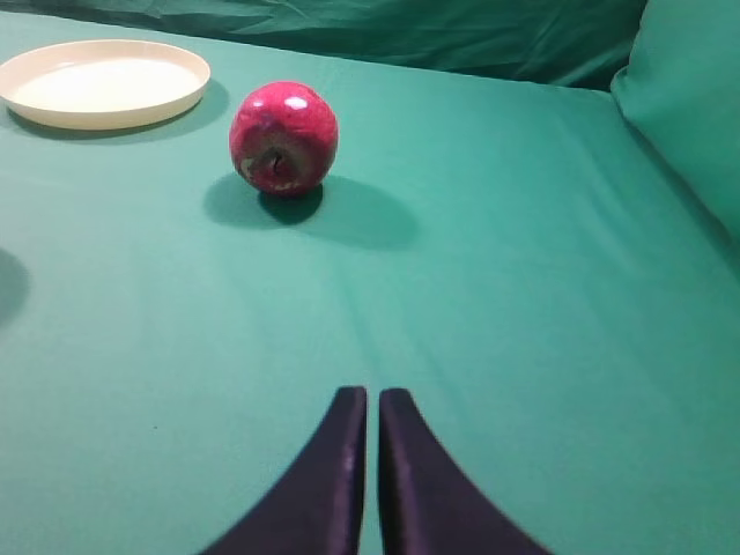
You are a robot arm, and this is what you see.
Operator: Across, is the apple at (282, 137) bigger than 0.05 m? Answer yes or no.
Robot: Yes
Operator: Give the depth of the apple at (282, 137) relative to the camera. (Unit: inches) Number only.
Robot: 17.3
